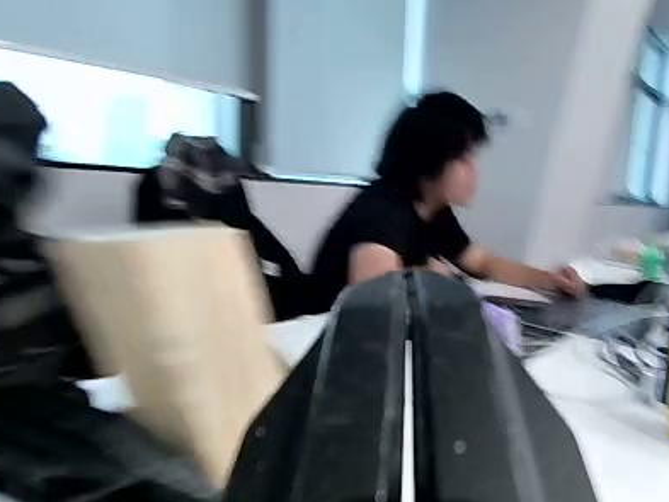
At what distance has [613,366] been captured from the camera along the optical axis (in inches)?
28.91

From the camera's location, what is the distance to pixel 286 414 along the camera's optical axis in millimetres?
61

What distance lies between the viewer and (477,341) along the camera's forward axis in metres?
0.07

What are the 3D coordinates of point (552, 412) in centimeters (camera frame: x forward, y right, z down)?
(6.1, 2.7, 2.0)

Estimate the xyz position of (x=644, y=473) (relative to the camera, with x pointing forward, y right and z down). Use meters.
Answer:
(0.443, 0.285, 0.206)

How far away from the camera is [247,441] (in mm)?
62

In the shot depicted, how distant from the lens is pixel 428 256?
4.242 ft

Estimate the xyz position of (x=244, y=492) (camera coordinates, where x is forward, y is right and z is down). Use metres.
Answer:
(0.057, -0.010, 0.026)

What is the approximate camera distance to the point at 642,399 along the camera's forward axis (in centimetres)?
61.6

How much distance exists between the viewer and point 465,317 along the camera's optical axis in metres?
0.07

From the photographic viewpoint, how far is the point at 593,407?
582 millimetres

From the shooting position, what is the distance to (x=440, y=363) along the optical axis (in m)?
0.06
